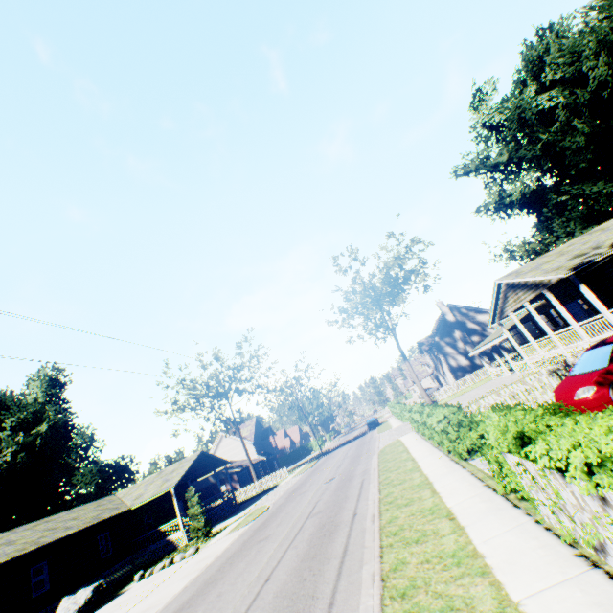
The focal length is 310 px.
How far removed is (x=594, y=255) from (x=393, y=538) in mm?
17150

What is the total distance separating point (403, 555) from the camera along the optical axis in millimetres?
6566

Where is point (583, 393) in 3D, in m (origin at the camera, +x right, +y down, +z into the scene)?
(8.12, 2.54, 8.98)

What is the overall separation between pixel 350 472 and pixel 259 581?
39.3 ft

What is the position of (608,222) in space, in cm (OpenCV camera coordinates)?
(2027, -562, 2056)

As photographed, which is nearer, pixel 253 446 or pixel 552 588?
pixel 552 588

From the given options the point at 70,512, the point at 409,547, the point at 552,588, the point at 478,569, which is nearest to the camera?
the point at 552,588

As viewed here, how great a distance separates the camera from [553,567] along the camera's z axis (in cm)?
429

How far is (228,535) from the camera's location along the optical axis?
1919 centimetres

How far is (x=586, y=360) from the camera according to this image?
9.98 metres

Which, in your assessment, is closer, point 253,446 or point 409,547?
point 409,547

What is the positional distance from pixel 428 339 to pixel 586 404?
4639cm

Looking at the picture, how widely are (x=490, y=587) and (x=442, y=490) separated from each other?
492 centimetres

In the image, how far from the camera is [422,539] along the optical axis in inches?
268

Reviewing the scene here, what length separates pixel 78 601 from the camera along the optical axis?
17047 mm

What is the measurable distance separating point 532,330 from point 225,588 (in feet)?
119

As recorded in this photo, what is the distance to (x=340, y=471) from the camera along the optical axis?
22.5 meters

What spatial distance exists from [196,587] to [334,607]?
9.01 metres

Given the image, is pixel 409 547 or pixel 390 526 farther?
pixel 390 526

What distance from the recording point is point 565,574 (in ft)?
13.4

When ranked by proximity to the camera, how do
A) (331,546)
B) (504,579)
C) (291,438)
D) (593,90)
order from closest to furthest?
(504,579), (331,546), (593,90), (291,438)

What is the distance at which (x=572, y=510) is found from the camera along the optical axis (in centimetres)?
411

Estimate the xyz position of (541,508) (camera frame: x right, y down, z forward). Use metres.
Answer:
(4.01, 3.44, 5.22)
